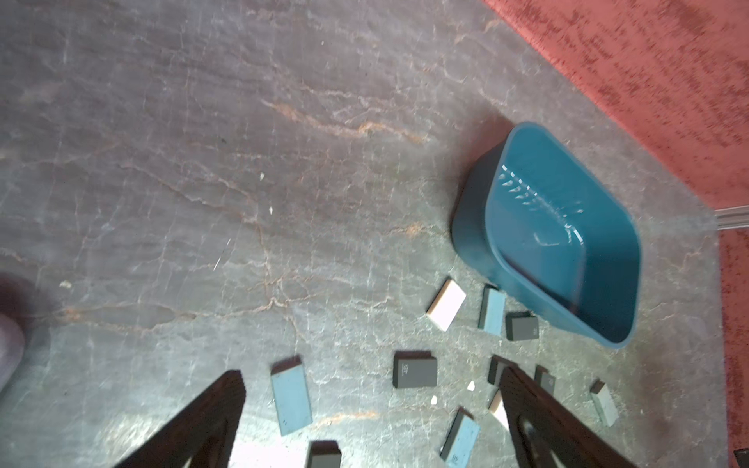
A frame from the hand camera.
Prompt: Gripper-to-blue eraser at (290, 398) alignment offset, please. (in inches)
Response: 3in left; 5in down.

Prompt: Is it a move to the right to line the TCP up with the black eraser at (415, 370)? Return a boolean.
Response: True

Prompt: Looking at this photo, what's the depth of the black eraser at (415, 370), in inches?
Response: 10in.

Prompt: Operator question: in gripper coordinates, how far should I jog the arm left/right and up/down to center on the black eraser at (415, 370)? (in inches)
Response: 2in right; 5in down.

